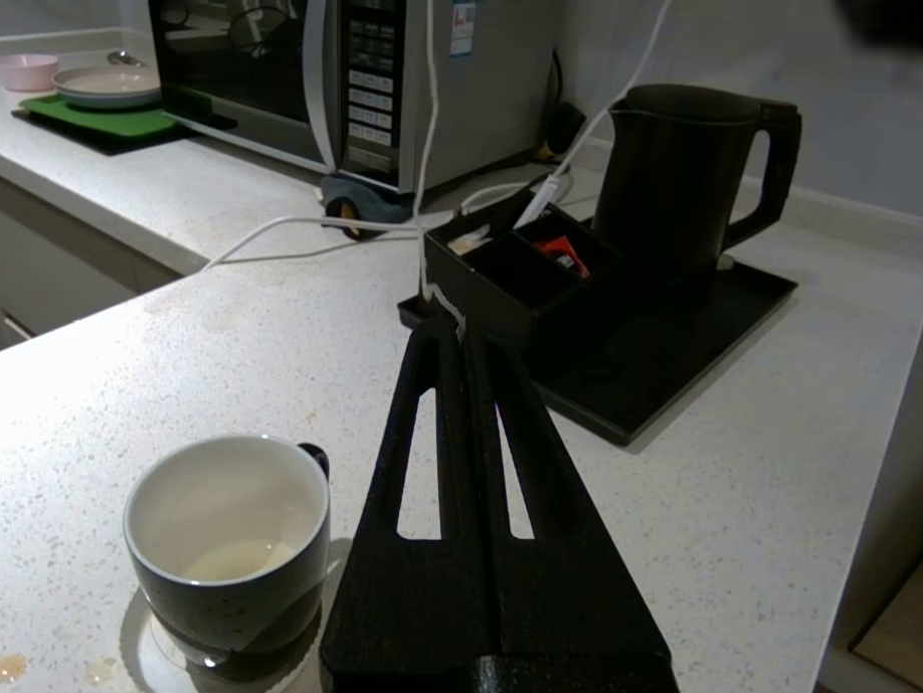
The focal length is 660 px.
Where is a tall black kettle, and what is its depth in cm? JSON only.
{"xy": [689, 127], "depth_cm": 55.2}
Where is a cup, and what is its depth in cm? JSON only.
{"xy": [228, 504], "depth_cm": 33.6}
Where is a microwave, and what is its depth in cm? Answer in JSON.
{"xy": [292, 73], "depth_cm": 79.4}
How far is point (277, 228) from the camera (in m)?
0.755
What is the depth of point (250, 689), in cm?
32.1
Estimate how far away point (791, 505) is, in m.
0.440
